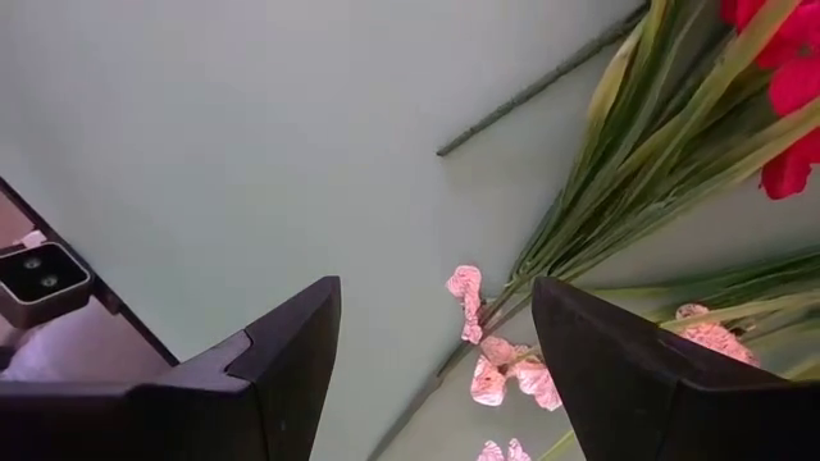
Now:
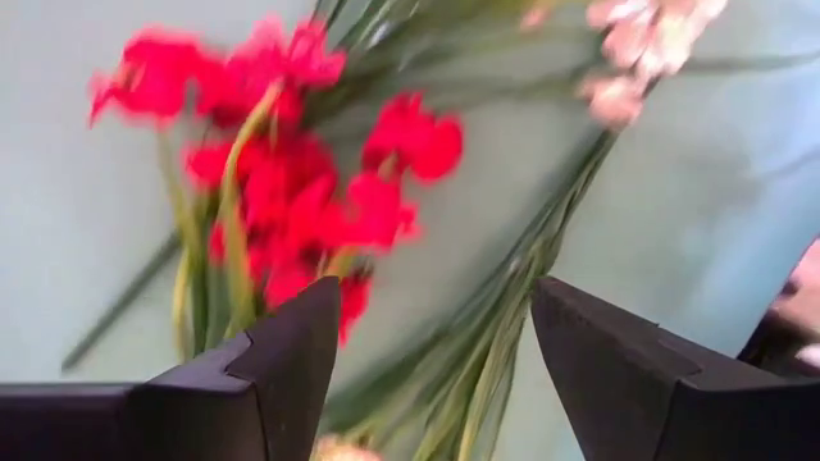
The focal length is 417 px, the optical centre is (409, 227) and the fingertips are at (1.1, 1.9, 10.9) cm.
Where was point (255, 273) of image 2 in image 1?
[768, 55]
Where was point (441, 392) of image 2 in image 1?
out of view
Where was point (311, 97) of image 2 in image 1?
out of view
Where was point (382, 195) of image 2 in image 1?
out of view
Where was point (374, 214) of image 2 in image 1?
out of view
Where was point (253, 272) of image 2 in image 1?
[766, 50]
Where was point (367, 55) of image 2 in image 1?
out of view
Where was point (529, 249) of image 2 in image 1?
out of view
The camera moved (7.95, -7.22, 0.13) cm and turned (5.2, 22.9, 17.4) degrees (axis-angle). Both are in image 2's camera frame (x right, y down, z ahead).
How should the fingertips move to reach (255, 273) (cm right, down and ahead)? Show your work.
Same point in image 1: (768, 55)
Lens distortion: small
With the camera's turn undone = (768, 55) rotated by (-5.2, -22.9, -17.4) degrees = (494, 69)
Shift in x = 494 - 255 = 239 px
Pixels from centre = 494 - 409 = 85 px
Depth = (focal length * move right - pixels from centre * move ahead) / shift = (417 * 7.95 - 85 * 0.13) / 239 = (3315.15 - 11.05) / 239 = 3304.1 / 239 = 13.8 cm
Right of the camera = (x - centre x) * depth / focal length = (255 - 409) * 13.8 / 417 = -5.1 cm
Down from the camera = (y - centre y) * depth / focal length = (273 - 227) * 13.8 / 417 = 1.5 cm
From the fingertips = (right, down, depth) - fingertips = (-5.1, 1.5, 13.8) - (1.1, 1.9, 10.9) = (-6.2, -0.4, 2.9) cm
Between the fingers? no
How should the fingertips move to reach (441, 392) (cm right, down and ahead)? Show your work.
Same point in image 1: out of view, so can't triangulate
Estimated depth ~ 19.2 cm
Right of the camera = (x - centre x) * depth / focal length = (441 - 409) * 19.2 / 417 = 1.5 cm
Down from the camera = (y - centre y) * depth / focal length = (392 - 227) * 19.2 / 417 = 7.6 cm
From the fingertips = (right, down, depth) - fingertips = (1.5, 7.6, 19.2) - (1.1, 1.9, 10.9) = (0.4, 5.7, 8.3) cm
Between the fingers? no
